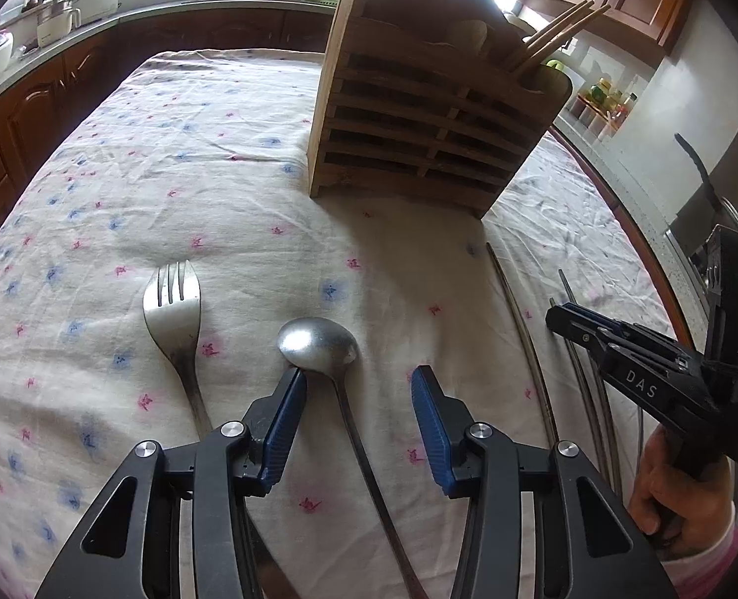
For this image, is the camera closer to the surface at x=253, y=154 or not, when compared with the spoon at x=323, y=347? Reply YES or NO. -> NO
For this image, is the camera closer to the surface at x=306, y=335 or not, when compared with the tablecloth at x=224, y=170? Reply YES or NO. -> YES
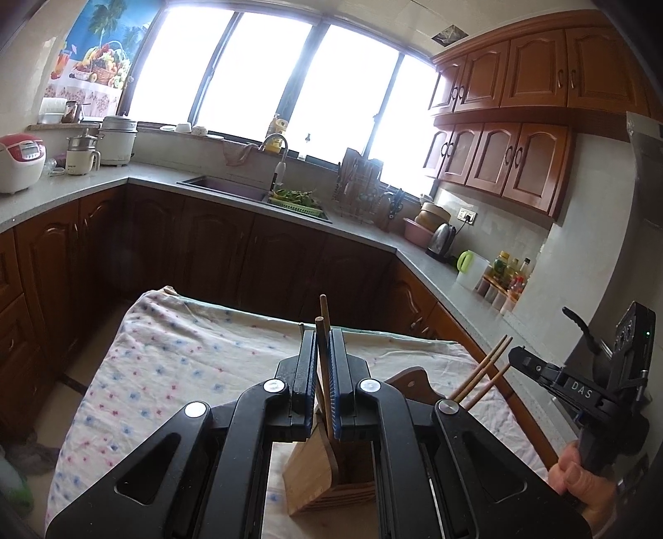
For this image, is the camera closer to the cutting board at x=414, y=383 or not, when compared with the wooden holder at x=314, y=473? Reply YES or NO. -> NO
For this image, is the camera closer to the desk at x=165, y=353 or not, when compared with the surface at x=128, y=280? Reply YES or NO. -> YES
